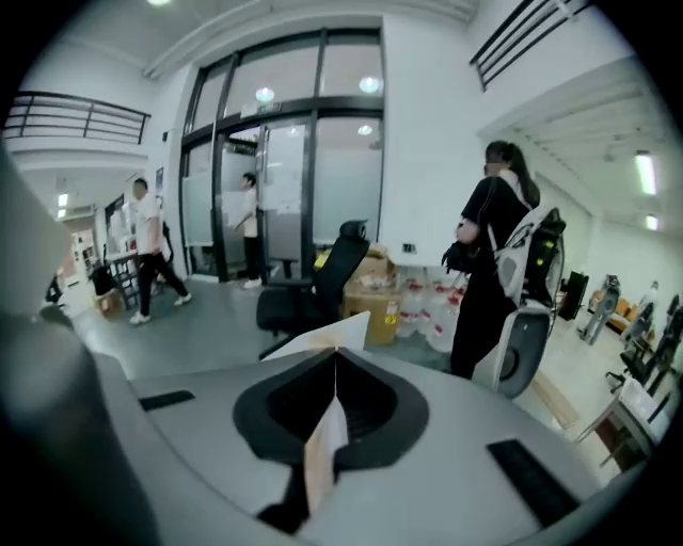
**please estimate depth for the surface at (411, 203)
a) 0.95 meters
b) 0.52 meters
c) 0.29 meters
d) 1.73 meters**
d)

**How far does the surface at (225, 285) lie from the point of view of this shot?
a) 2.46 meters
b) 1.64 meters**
a)

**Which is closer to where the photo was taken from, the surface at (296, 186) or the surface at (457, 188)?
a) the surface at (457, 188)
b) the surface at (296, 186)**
a)

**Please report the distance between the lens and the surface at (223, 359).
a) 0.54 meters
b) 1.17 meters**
b)

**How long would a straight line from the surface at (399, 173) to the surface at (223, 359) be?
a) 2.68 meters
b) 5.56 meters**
a)

